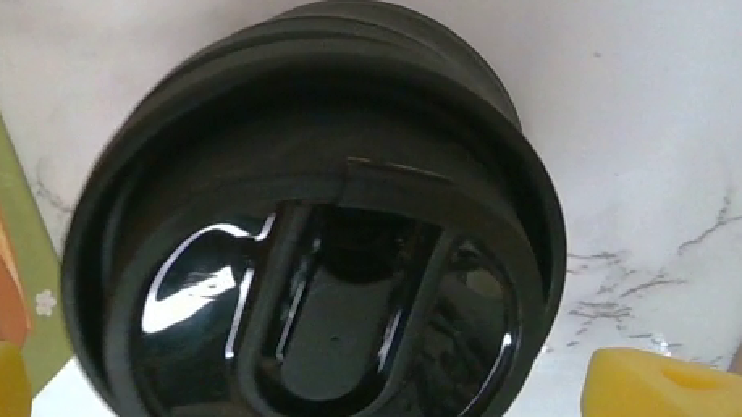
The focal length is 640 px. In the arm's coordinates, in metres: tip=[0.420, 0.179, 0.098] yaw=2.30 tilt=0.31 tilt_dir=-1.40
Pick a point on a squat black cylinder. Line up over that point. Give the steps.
Squat black cylinder: at (314, 264)
Going straight down, the gripper lands at: (322, 339)
Error right in the picture ≈ -0.001 m
Error up in the picture ≈ 0.014 m
Picture right, in the arm's axes = (cos(yaw), sin(yaw)) = (cos(2.30), sin(2.30)) = (-0.666, 0.746)
Picture up, in the arm's axes = (-sin(yaw), cos(yaw)) = (-0.746, -0.666)
Move = error right × picture right + error up × picture up = -0.001 × (-0.666, 0.746) + 0.014 × (-0.746, -0.666) = (-0.010, -0.010) m
New position = tip + move = (0.420, 0.179) + (-0.010, -0.010) = (0.410, 0.169) m
Length of the move = √((-0.010)² + (-0.010)²) = 0.014 m
Lined up already (within 0.02 m)? 0.014 < 0.02, so yes
